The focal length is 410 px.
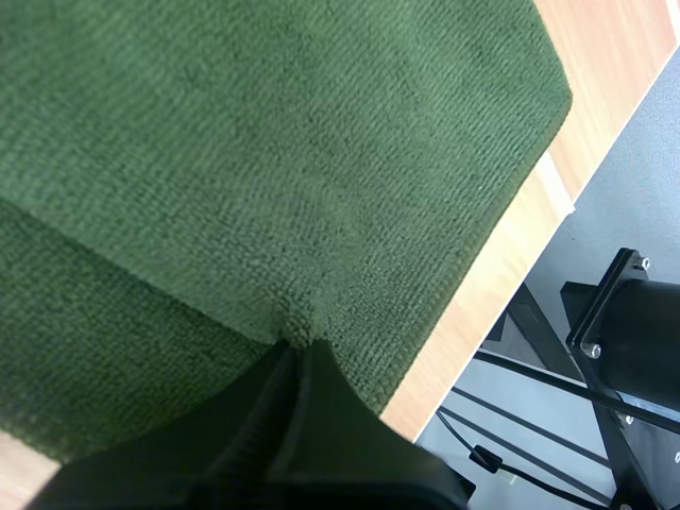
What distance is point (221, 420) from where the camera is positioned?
0.226ft

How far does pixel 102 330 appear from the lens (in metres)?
0.10

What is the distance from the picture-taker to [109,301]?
99 millimetres

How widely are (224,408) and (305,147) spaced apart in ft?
0.25

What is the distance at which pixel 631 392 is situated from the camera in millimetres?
236

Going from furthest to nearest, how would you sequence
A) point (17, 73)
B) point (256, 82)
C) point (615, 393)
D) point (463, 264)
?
point (615, 393)
point (463, 264)
point (256, 82)
point (17, 73)

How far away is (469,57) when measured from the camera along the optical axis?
148 millimetres

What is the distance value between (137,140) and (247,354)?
0.204ft

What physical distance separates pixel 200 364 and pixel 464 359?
0.12m

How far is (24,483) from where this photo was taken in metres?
0.10

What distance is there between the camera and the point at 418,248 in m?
0.14

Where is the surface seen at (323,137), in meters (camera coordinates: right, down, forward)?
(-0.007, -0.035, 0.125)

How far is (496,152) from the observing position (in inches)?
6.08

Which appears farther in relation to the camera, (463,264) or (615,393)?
(615,393)

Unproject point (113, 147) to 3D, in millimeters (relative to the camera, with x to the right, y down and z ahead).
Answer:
(-55, -25, 96)

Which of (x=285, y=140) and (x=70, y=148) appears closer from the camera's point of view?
(x=70, y=148)

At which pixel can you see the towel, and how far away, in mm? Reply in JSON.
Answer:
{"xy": [266, 159], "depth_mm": 116}

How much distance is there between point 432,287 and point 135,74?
0.11 m
